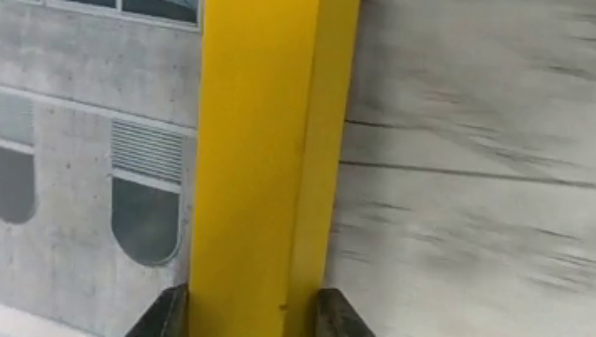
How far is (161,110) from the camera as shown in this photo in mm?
156

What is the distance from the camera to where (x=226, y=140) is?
125 mm

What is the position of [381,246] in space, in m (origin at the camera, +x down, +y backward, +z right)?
(0.018, -0.164, 0.019)

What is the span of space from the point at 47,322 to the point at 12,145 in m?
0.049

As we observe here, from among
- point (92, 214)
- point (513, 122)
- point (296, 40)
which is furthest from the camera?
point (92, 214)

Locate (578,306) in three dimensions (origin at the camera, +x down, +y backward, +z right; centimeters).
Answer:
(2.9, -15.3, 5.8)

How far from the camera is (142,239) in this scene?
168 mm

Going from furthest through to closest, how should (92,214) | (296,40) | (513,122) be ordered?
(92,214) → (513,122) → (296,40)

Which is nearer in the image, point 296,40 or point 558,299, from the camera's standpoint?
point 296,40

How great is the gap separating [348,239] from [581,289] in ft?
0.165

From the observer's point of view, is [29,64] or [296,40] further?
[29,64]

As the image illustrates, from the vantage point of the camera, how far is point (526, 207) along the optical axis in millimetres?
151

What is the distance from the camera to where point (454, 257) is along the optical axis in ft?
0.521

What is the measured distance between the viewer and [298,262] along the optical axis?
0.130 meters

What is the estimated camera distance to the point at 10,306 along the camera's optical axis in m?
0.188

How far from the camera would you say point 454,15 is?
0.477 feet

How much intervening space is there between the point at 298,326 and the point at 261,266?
1.7 cm

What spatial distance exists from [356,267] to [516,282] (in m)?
0.035

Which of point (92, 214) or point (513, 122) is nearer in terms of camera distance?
point (513, 122)

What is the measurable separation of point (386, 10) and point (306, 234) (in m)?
0.050

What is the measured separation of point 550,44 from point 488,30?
1.2 centimetres

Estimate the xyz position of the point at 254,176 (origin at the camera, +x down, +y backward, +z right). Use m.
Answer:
(0.001, -0.125, -0.008)

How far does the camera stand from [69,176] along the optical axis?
0.168 metres
